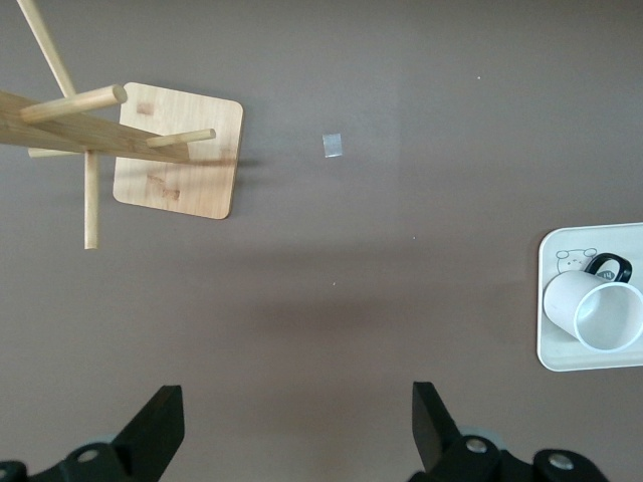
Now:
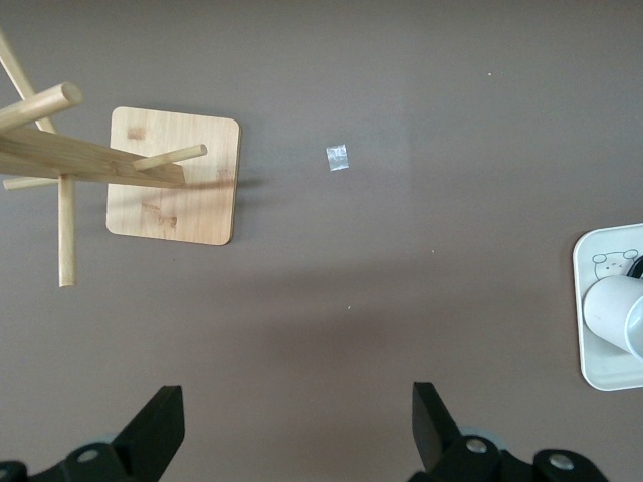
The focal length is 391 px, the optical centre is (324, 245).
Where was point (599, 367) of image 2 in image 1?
[553, 350]
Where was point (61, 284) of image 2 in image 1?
[86, 247]
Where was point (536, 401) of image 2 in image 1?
[495, 377]
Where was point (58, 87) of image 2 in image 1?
[110, 88]
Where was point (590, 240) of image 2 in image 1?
[555, 237]
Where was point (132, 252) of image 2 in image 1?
[136, 220]
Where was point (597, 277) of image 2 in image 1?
[558, 271]
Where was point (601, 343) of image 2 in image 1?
[556, 330]
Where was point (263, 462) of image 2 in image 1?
[247, 418]
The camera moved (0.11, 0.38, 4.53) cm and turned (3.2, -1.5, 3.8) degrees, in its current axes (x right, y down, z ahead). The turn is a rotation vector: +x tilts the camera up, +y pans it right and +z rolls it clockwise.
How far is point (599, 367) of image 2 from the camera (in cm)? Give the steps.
Match in image 1: (553, 350)
Lens distortion: small
With the camera's turn undone = (553, 350) rotated by (-3.2, 1.5, -3.8) degrees = (578, 359)
Parallax in x = 578 - 599 = -21 px
Pixels from centre = 578 - 324 = 254 px
Depth = (focal length * move right - pixels from centre * move ahead) / parallax = (391 * 0.11 - 254 * 4.53) / (-21) = (43.01 - 1150.62) / (-21) = -1107.61 / (-21) = 52.7 cm
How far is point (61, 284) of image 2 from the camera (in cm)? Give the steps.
Match in image 1: (86, 247)
Lens distortion: small
With the camera's turn undone = (86, 247) rotated by (-3.2, 1.5, -3.8) degrees = (100, 284)
Parallax in x = 100 - 61 = 39 px
Pixels from centre = 100 - 324 = -224 px
Depth = (focal length * move right - pixels from centre * move ahead) / parallax = (391 * 0.11 - (-224) * 4.53) / 39 = (43.01 - (-1014.72)) / 39 = 1057.73 / 39 = 27.1 cm
